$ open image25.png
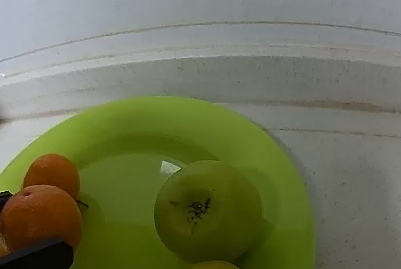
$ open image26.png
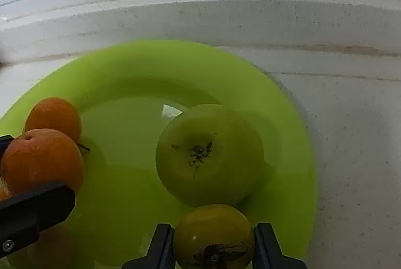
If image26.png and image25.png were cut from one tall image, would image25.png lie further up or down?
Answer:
up
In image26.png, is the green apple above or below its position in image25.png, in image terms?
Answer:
above
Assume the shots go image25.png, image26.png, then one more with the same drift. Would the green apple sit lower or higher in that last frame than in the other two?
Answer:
higher
